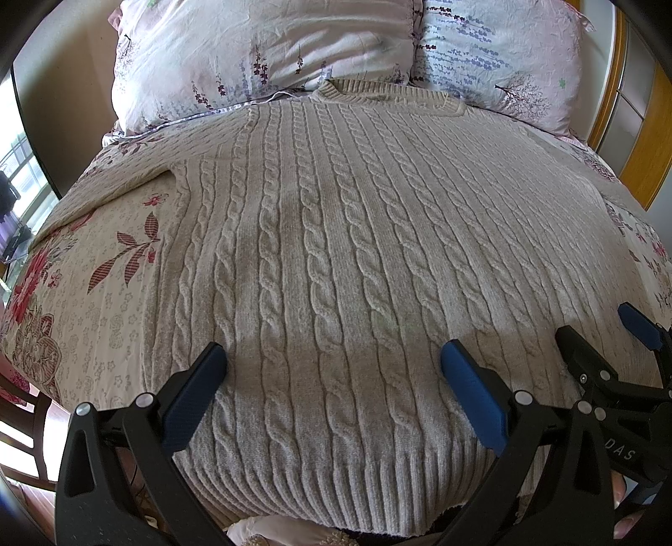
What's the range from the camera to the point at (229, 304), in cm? 11.9 centimeters
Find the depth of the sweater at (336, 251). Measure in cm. 13.5 centimeters
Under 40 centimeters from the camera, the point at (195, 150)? Yes
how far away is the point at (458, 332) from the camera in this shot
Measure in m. 0.108 meters
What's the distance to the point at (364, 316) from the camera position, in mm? 114 millimeters
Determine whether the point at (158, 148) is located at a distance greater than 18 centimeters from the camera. Yes
